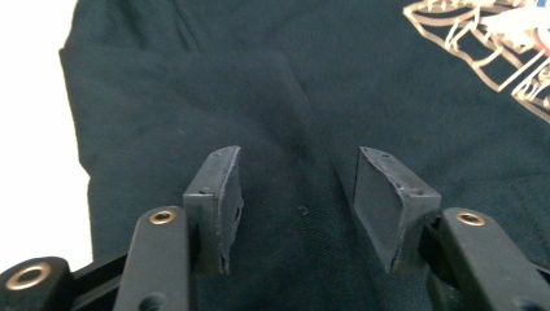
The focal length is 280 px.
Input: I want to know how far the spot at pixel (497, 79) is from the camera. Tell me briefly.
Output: The range from the camera to the spot at pixel (497, 79) is 15 cm.
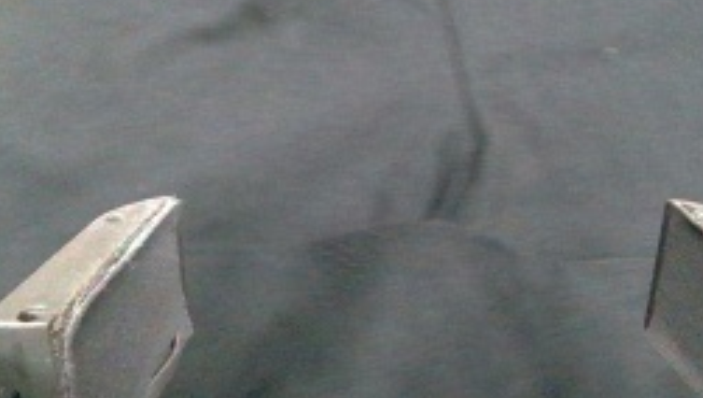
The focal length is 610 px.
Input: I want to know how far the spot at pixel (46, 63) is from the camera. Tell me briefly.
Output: The range from the camera to the spot at pixel (46, 63) is 16 cm.
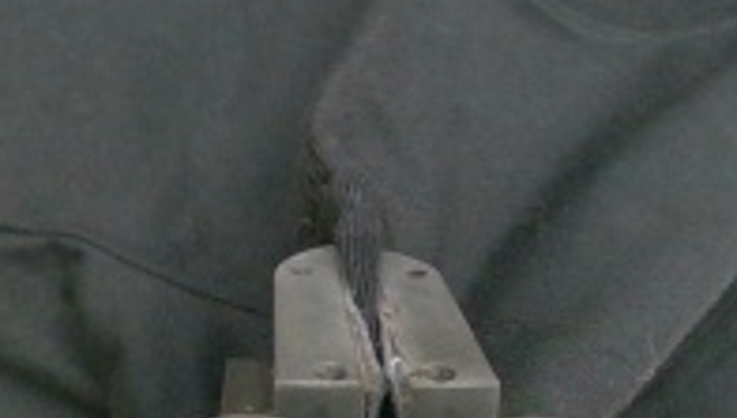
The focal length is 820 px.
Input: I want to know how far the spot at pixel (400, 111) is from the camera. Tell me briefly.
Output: The range from the camera to the spot at pixel (400, 111) is 21 cm.
